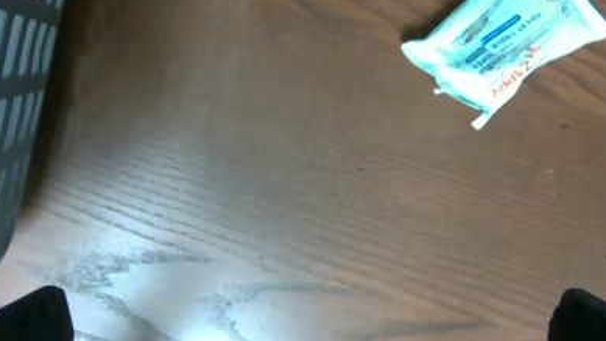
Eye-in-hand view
Question: camera to the spot at pixel (28, 301) distance pls
A) 9.1 cm B) 5.1 cm
Answer: A

Question: Taking depth into account, what's the distance between the spot at pixel (197, 142) and the spot at pixel (455, 14)?
A) 9.6 cm B) 4.6 cm C) 19.7 cm
Answer: C

Question: The spot at pixel (234, 86) — depth?
A) 57.0 cm B) 34.1 cm
Answer: B

Question: What's the range from the camera to the spot at pixel (262, 327)?
A) 22.3 cm B) 13.2 cm C) 37.5 cm
Answer: C

Question: When you look at this picture and think about how far things are from the camera, which would you say is nearer, the spot at pixel (597, 137) or the spot at pixel (455, 14)?
A) the spot at pixel (597, 137) B) the spot at pixel (455, 14)
Answer: B

Question: What's the camera's distance to the spot at pixel (197, 142)?
A) 18.7 cm B) 34.3 cm
Answer: B

